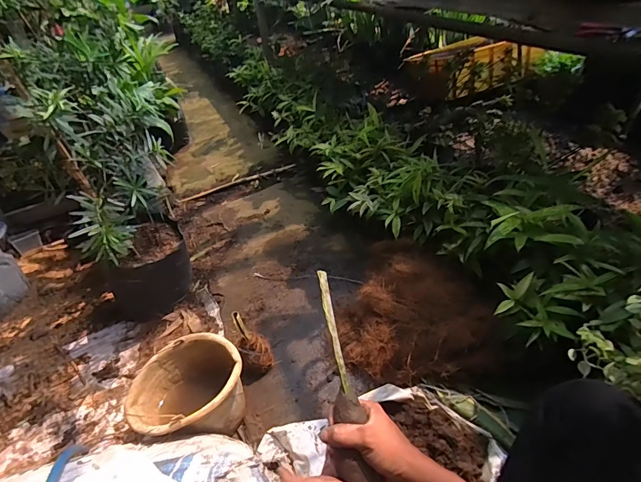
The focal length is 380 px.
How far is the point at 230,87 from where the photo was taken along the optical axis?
2.431m

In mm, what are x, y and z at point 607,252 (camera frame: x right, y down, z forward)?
(552, 24, 746)

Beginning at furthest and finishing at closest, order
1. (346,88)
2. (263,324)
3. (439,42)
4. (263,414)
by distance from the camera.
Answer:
(439,42) → (346,88) → (263,324) → (263,414)

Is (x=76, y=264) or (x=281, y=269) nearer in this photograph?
(x=281, y=269)

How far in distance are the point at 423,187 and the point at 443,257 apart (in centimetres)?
21.6

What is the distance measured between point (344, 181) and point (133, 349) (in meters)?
0.847

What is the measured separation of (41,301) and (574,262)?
5.172ft

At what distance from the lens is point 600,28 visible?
665 mm

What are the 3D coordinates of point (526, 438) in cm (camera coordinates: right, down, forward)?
(25.8, 24.9, 47.9)

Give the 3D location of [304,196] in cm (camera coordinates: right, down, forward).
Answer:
(-6.5, -17.4, 149.2)

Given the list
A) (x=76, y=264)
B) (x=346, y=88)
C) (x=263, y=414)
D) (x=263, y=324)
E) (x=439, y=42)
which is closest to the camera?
(x=263, y=414)

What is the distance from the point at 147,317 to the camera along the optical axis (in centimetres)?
113.0

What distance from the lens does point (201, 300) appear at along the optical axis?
1161mm

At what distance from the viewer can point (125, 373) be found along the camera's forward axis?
101.2 centimetres

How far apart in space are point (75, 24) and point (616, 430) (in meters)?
2.773

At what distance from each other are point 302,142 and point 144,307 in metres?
0.826

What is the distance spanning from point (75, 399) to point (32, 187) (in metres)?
1.290

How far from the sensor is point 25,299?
1293 millimetres

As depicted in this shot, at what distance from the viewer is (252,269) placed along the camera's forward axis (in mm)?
1224

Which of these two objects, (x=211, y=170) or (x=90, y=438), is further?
(x=211, y=170)

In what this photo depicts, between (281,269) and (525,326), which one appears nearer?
(525,326)

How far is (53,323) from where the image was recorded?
1189 mm

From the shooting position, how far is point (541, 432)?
466 millimetres
